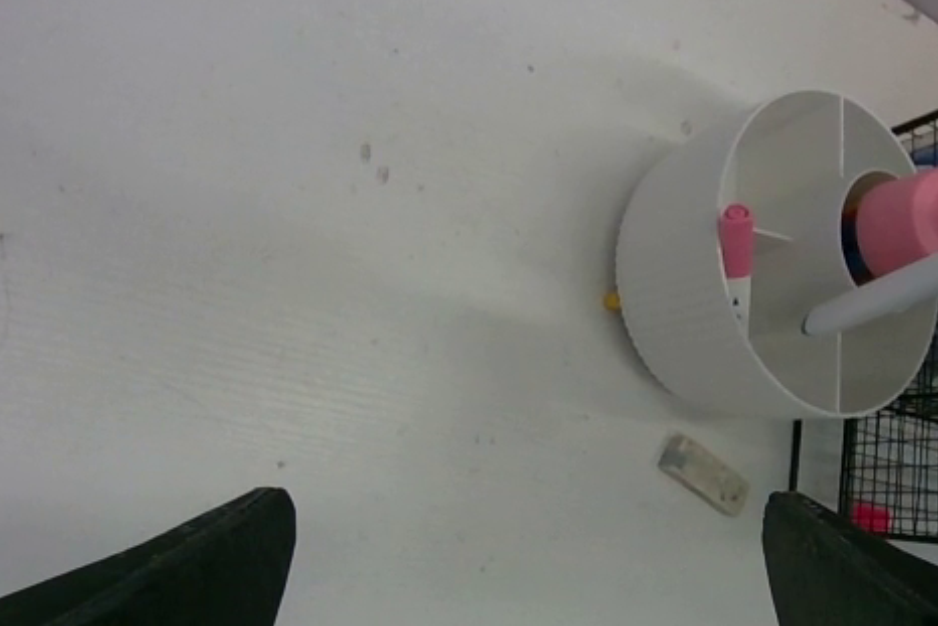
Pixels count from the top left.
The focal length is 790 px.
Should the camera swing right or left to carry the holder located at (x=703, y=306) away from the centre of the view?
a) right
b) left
b
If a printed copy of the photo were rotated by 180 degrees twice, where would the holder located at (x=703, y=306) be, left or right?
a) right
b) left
a
